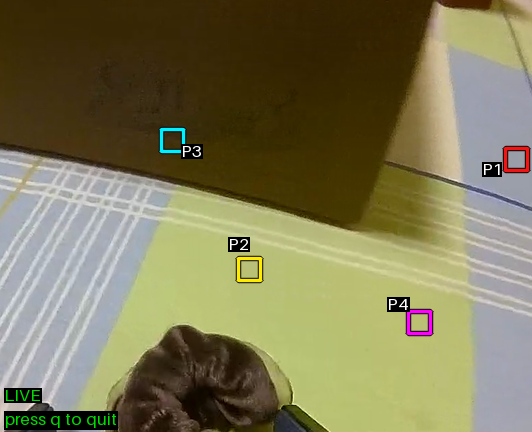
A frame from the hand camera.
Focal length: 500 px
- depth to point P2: 0.214 m.
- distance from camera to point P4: 0.208 m.
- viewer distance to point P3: 0.221 m.
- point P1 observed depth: 0.298 m.
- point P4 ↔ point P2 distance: 0.077 m.
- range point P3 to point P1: 0.216 m.
